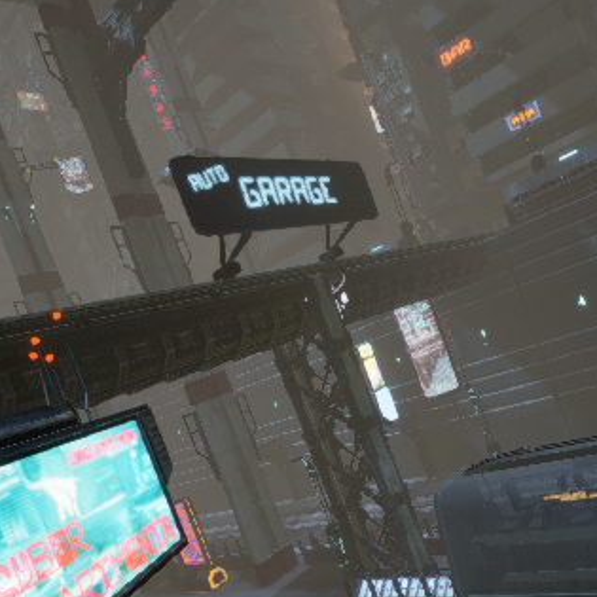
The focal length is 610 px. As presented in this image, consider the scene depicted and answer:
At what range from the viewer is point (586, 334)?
27873 mm

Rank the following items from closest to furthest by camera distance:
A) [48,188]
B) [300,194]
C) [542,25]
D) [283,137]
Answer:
[300,194]
[542,25]
[283,137]
[48,188]

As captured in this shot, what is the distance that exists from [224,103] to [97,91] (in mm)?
31251

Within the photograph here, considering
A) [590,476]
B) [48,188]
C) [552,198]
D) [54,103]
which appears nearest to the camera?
[590,476]

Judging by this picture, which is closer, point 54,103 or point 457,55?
point 457,55

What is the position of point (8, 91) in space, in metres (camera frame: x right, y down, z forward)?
(-34.61, -24.74, 84.48)

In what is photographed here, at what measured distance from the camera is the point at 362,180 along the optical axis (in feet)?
68.8

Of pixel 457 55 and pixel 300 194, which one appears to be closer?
pixel 300 194

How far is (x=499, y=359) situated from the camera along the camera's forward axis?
3126 centimetres

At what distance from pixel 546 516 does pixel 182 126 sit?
42516mm

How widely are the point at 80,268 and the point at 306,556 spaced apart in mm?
65689

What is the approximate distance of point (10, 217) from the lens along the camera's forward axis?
37601 millimetres

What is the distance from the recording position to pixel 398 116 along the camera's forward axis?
4603cm

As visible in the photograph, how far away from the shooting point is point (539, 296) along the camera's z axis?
2949 centimetres

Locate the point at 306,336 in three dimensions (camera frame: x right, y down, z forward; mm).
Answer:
(420, 1464, 22057)

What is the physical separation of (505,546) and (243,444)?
51.0 ft

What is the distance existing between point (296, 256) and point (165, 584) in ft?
98.1

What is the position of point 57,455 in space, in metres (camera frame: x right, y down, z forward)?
(-1.91, 1.32, 5.21)

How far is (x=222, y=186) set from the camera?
16.5 m

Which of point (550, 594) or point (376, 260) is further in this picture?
point (376, 260)

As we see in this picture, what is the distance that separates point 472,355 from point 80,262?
65.1m

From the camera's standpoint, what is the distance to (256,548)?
27.7 metres

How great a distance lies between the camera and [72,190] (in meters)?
83.1
